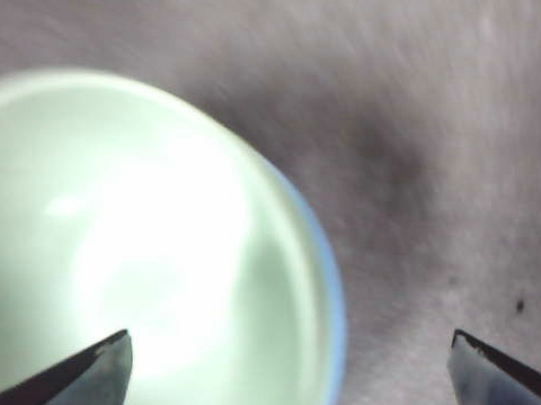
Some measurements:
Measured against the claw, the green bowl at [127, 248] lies left.
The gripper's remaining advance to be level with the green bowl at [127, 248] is 76 mm.
